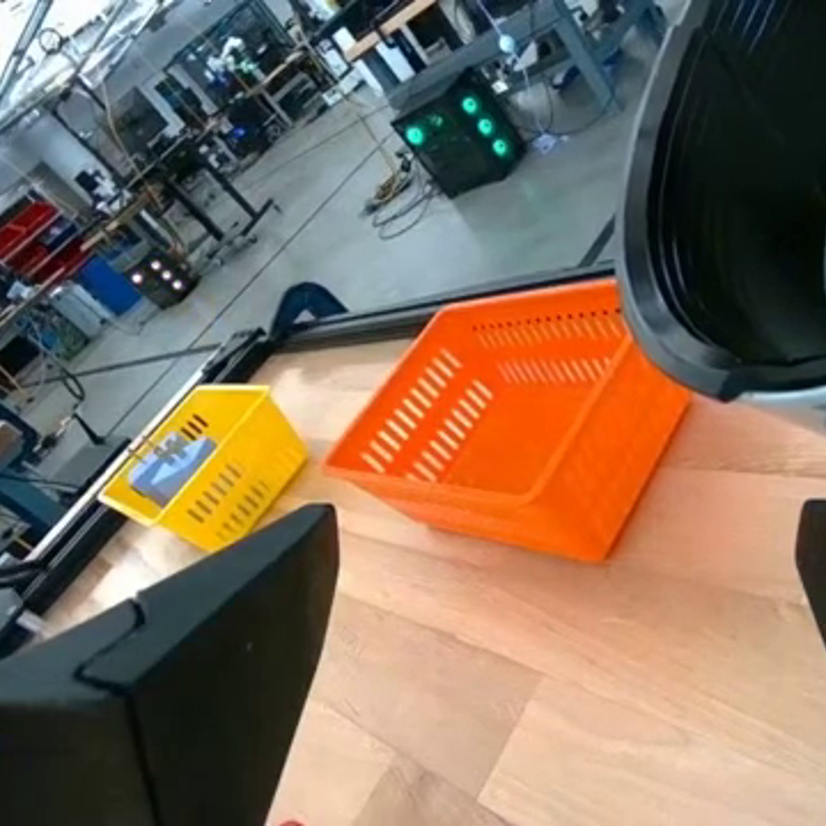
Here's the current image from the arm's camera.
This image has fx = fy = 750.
With the gripper as reference, the orange tray at pixel (505, 437) sits to the left.
The orange tray at pixel (505, 437) lies ahead of the gripper tips, along the gripper axis, by 25.1 centimetres.
